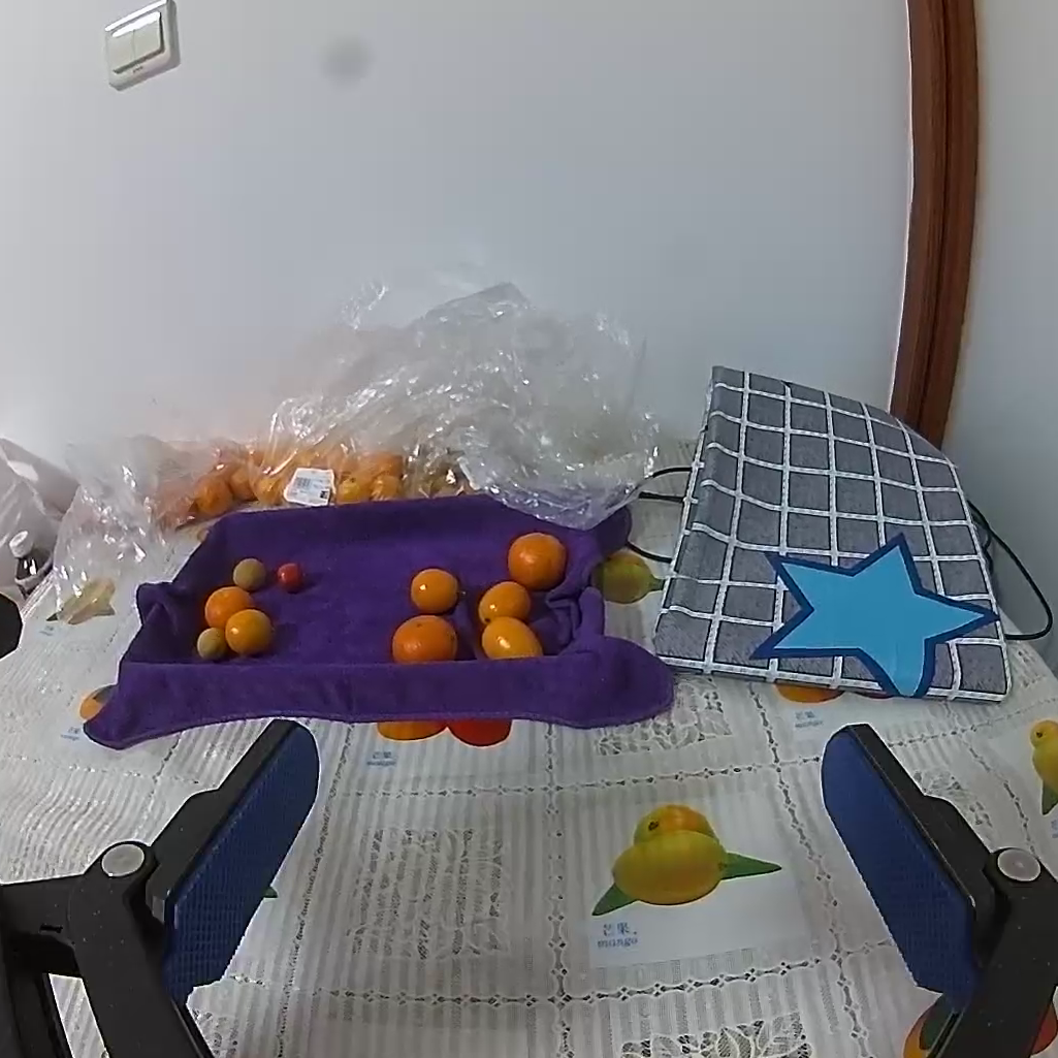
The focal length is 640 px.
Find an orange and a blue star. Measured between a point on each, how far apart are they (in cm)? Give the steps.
Orange: at (423, 637), depth ≈ 38.3 cm
Blue star: at (876, 613), depth ≈ 38.7 cm
Gap across the image ≈ 29.4 cm
Depth gap = 38.7 − 38.3 = 0.4 cm
Distance = √(gap across the image² + depth gap²) = √(29.4² + 0.4²) = 29.4 cm
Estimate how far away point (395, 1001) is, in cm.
21.8
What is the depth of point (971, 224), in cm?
48.6
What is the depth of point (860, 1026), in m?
0.191
